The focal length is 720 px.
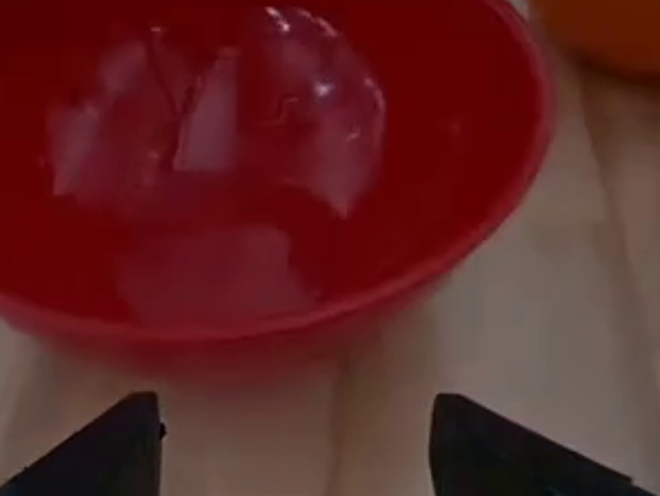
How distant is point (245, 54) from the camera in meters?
0.372

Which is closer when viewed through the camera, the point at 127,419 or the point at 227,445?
the point at 127,419

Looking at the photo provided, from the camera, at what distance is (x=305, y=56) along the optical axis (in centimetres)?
37.0

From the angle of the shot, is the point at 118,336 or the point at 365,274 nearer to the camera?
the point at 118,336

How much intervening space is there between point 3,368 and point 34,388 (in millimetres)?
20

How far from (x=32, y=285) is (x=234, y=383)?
0.320 ft

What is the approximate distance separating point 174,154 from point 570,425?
0.750 ft

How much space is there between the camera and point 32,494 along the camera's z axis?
66mm

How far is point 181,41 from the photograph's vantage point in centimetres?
36.6

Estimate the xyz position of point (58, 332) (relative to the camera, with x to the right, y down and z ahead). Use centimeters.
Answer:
(-8.2, 2.5, 20.8)

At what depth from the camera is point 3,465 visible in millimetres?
282

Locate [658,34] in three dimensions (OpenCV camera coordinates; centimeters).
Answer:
(16.8, -10.9, 40.3)

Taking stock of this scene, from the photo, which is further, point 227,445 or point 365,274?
point 365,274

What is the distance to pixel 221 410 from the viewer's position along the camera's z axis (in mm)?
304

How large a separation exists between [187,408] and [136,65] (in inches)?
6.87

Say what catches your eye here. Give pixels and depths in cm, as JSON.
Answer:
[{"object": "red bowl", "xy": [207, 132], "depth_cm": 37.7}]

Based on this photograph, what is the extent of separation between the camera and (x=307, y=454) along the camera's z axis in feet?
0.958

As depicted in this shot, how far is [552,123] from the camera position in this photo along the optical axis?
26.4cm
